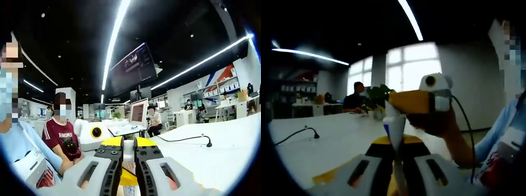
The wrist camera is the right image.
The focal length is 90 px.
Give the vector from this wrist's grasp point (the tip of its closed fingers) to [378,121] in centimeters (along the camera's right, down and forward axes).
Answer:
(-18.5, 17.6, 64.7)

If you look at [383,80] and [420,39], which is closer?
[420,39]

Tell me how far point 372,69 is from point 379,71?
1.260ft

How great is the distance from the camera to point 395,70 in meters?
2.714

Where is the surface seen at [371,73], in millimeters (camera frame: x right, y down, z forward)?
(-1013, -933, 3086)

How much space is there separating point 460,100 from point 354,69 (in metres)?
4.425

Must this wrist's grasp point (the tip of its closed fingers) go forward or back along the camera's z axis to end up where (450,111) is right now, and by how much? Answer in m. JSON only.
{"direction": "forward", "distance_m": 0.027}

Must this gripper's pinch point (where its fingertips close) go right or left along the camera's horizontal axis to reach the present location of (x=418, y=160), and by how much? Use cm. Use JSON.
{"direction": "right", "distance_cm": 1.9}

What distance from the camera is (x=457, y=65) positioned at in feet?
6.037

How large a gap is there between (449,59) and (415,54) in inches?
42.72

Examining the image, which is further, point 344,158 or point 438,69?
point 438,69

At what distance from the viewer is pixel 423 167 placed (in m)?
0.045

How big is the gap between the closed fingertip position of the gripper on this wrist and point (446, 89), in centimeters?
12.8

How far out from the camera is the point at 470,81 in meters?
1.671

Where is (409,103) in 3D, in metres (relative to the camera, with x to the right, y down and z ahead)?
(0.011, 0.006, 0.081)

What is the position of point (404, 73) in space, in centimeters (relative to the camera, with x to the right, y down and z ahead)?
(19.8, -76.1, 260.3)

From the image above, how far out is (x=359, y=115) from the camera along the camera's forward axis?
0.941 metres

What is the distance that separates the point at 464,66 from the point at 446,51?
0.698 metres

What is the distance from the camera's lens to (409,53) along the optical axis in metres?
2.522

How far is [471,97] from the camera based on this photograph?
1662 mm

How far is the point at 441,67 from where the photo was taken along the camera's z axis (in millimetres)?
2090

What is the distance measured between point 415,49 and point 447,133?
111.83 inches

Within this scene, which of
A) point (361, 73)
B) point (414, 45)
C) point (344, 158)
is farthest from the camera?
point (361, 73)

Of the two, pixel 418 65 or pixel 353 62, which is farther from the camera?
pixel 353 62

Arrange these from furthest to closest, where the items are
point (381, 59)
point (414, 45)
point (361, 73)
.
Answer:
point (361, 73), point (381, 59), point (414, 45)

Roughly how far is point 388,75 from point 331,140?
2719 millimetres

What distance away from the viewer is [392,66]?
276.1 centimetres
